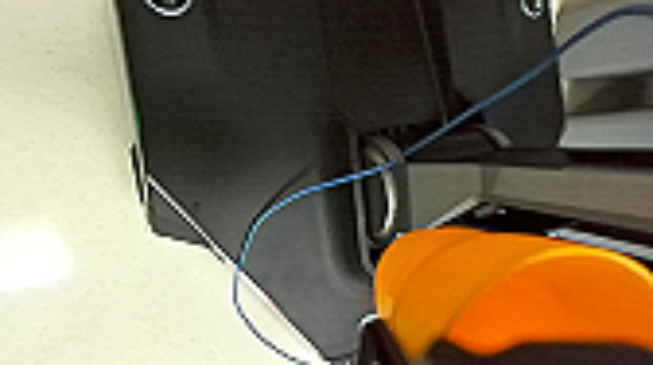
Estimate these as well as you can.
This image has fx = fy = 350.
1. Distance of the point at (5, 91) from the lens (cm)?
About 56.8 cm.
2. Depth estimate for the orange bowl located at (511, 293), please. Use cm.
About 15.5 cm.
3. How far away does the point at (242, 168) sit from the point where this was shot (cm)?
About 40.2 cm.
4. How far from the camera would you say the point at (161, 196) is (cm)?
About 38.1 cm.
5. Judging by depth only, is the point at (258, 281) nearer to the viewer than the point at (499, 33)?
Yes.
